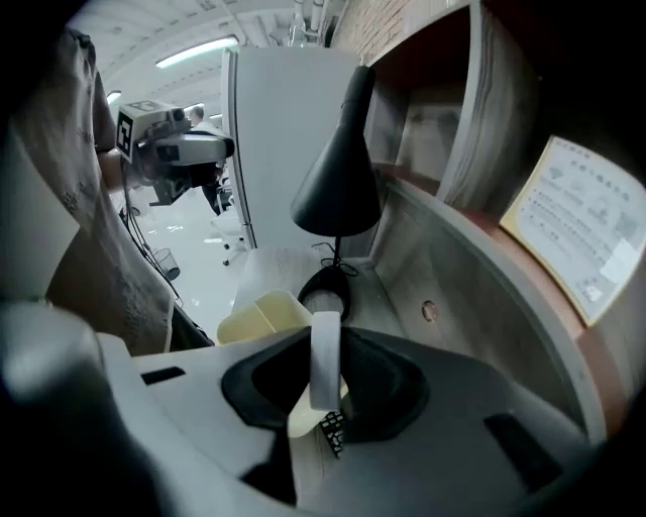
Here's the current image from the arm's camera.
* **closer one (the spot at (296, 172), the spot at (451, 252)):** the spot at (451, 252)
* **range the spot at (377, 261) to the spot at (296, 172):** 530 millimeters
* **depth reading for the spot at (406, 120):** 288 millimeters
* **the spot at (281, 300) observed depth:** 287 millimeters
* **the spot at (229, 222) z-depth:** 1164 millimeters
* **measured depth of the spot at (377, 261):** 527 millimeters
